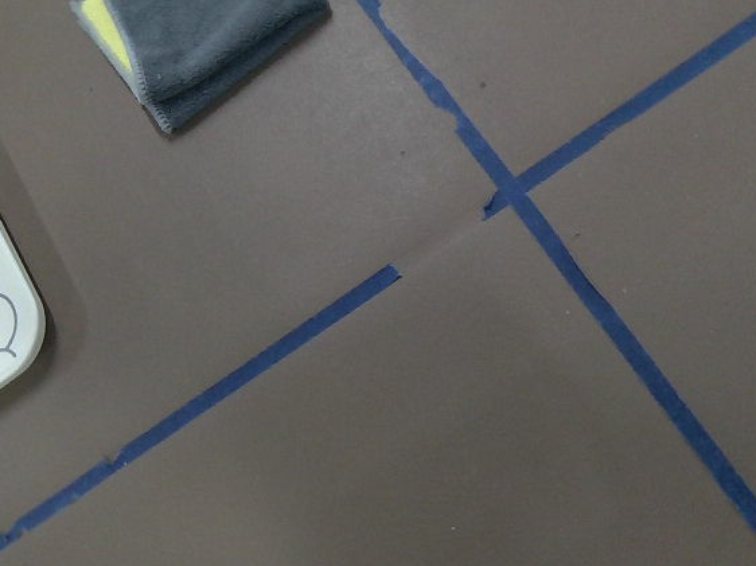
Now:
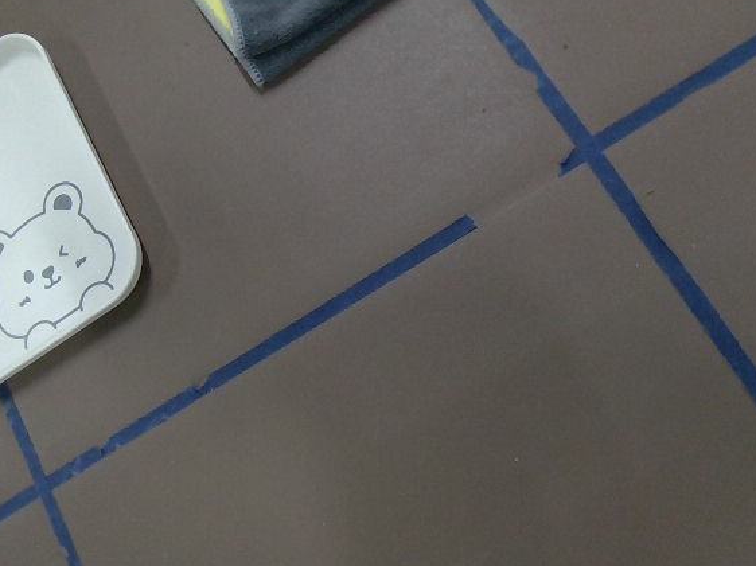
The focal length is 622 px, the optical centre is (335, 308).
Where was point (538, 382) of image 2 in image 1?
[473, 441]
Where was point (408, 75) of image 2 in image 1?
[323, 118]
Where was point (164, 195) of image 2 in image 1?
[69, 252]
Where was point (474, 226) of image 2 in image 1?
[398, 276]
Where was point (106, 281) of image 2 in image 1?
[8, 348]
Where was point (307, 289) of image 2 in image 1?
[225, 349]
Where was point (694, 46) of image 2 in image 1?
[613, 81]
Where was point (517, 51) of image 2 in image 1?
[434, 91]
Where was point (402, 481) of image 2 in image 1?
[335, 557]
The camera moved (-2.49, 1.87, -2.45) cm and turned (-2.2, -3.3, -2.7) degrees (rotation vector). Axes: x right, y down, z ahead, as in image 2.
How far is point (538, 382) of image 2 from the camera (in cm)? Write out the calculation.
Same point in image 1: (473, 441)
Lens distortion: small
Without the rotation = (473, 441) rotated by (2.2, 3.3, 2.7) degrees = (504, 425)
Parallax in y = 425 - 382 = 43 px
Pixels from centre = 425 - 308 = 117 px
Depth = (focal length × move down - pixels from centre × move ahead) / parallax = (622 × 1.87 - 117 × (-2.45)) / 43 = (1163.14 - (-286.65)) / 43 = 1449.79 / 43 = 33.7 cm
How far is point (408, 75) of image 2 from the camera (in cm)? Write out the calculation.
Same point in image 1: (323, 118)
Lens distortion: small
Without the rotation = (323, 118) rotated by (2.2, 3.3, 2.7) degrees = (369, 92)
Parallax in x = 369 - 408 = -39 px
Pixels from centre = 369 - 335 = 34 px
Depth = (focal length × move right - pixels from centre × move ahead) / parallax = (622 × (-2.49) - 34 × (-2.45)) / (-39) = (-1548.78 - (-83.3)) / (-39) = -1465.48 / (-39) = 37.6 cm
